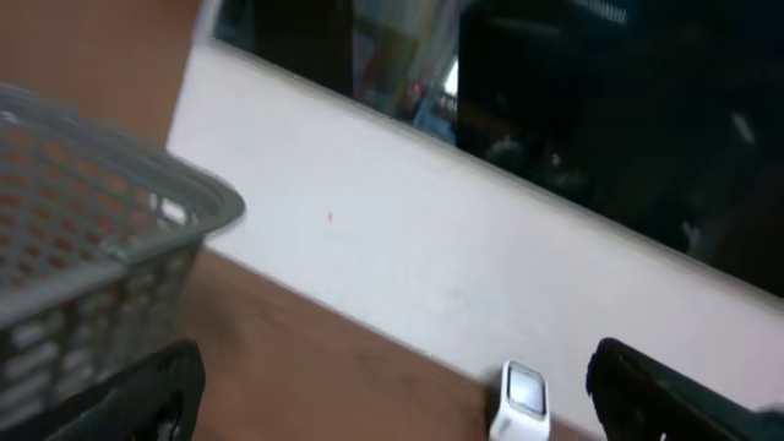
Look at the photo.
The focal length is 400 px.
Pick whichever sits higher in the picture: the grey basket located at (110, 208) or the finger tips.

In the picture, the grey basket located at (110, 208) appears higher than the finger tips.

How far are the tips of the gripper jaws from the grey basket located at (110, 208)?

Looks like 42.2 cm.

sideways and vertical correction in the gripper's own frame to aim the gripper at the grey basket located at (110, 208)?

It's 28.9 cm to the left and 9.2 cm down.

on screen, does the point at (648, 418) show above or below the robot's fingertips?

The point at (648, 418) appears below the robot's fingertips in the image.

